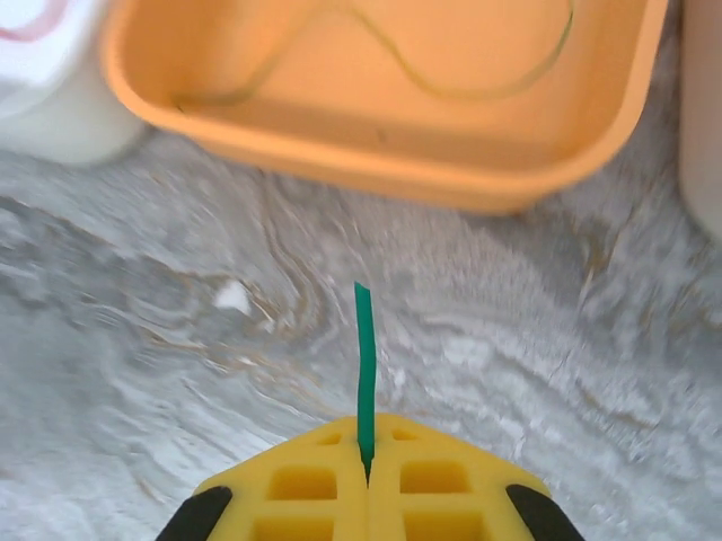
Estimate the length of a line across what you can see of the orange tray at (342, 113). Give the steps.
Real size ≈ 22.1 cm
Edges: (128, 106), (642, 106)
Apparent size = 642 − 128 = 514 px
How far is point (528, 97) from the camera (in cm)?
24.7
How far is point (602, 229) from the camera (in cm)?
23.1
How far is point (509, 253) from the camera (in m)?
0.235
